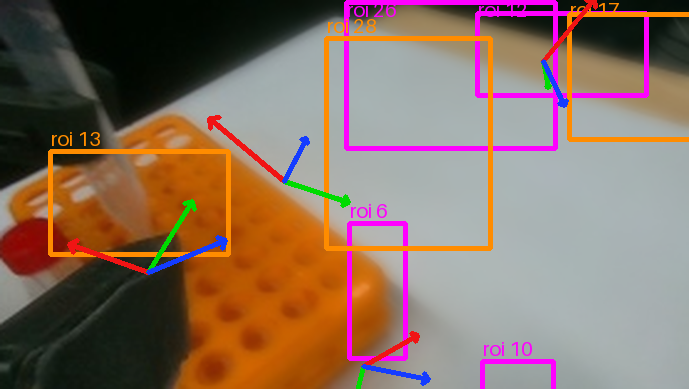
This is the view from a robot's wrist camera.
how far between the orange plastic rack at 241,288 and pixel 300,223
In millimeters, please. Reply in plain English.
Straight line: 48 mm.

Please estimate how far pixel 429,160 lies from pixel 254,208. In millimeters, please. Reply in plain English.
That's roughly 141 mm.

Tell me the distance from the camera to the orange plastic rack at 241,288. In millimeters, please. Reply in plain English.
Approximately 259 mm.

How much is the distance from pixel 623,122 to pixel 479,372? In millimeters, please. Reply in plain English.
Roughly 225 mm.

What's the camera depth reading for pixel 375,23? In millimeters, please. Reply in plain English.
625 mm.

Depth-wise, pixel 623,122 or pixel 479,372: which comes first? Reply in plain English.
Should be pixel 479,372.

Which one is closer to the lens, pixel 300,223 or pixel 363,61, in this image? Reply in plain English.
The closer one is pixel 300,223.

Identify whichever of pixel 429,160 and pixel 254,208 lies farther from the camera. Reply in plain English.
The more distant is pixel 429,160.

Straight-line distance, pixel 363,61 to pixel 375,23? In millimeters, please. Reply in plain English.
128 mm

